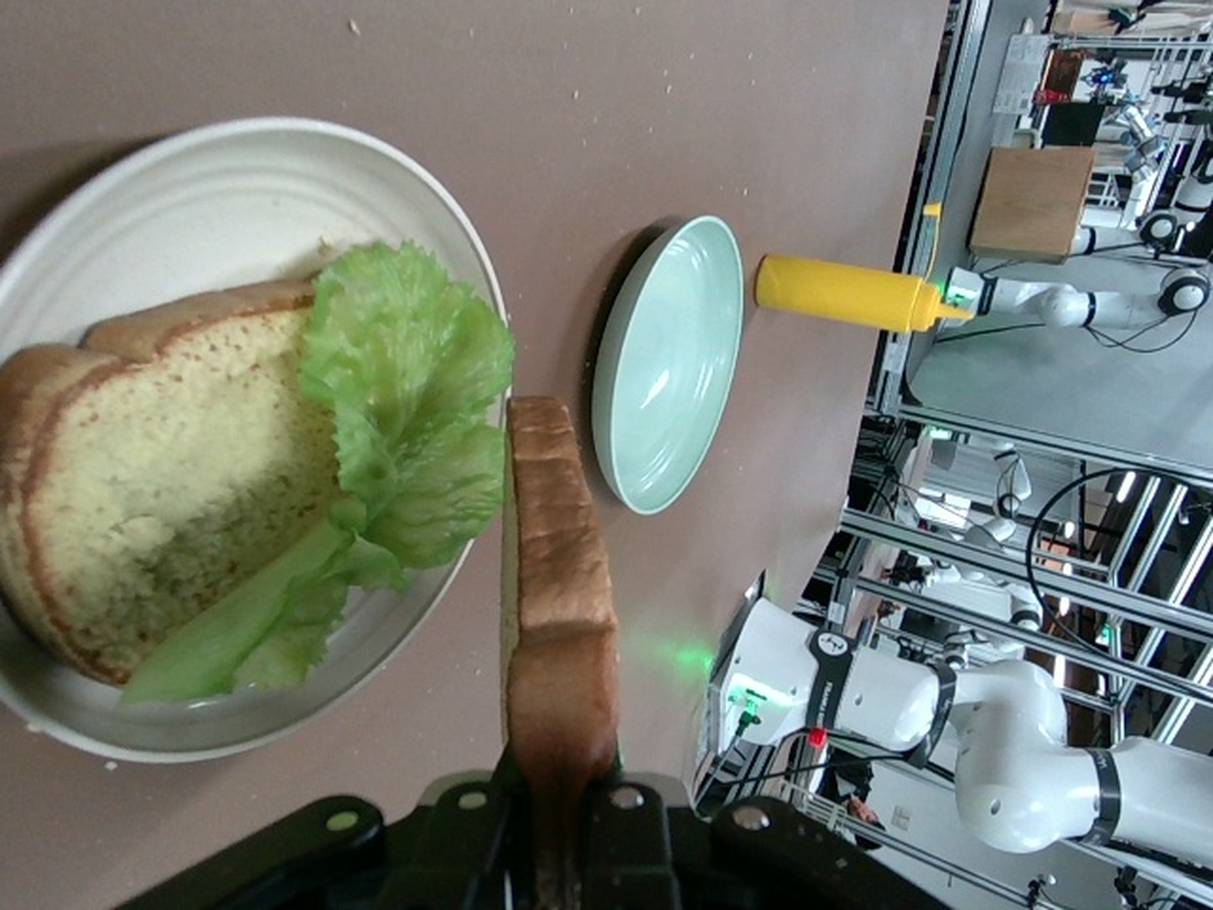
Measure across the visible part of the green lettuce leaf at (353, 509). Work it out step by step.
Physical span ≈ 15.4 cm
Edge pixels: (270, 687), (459, 283)
Apparent span = √((459 − 270)² + (687 − 283)²) = 446 px
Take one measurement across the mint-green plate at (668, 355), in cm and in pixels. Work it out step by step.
Physical span ≈ 19.6 cm
Edge pixels: (636, 510), (695, 218)
Apparent span = √((695 − 636)² + (510 − 218)²) = 298 px
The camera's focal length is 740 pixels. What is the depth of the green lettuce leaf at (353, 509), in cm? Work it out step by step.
Distance from the camera = focal length × physical span / apparent span = 740 × 15.4 / 446 = 25.6 cm
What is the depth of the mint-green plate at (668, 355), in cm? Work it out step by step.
Distance from the camera = focal length × physical span / apparent span = 740 × 19.6 / 298 = 48.7 cm
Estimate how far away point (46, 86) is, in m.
0.173
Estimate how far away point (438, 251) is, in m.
0.278
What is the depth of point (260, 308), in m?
0.214
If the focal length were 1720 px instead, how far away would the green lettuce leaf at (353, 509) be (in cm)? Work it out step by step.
Distance from the camera = focal length × physical span / apparent span = 1720 × 15.4 / 446 = 59.4 cm
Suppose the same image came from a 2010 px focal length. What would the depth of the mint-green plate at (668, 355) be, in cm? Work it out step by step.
Distance from the camera = focal length × physical span / apparent span = 2010 × 19.6 / 298 = 132.2 cm
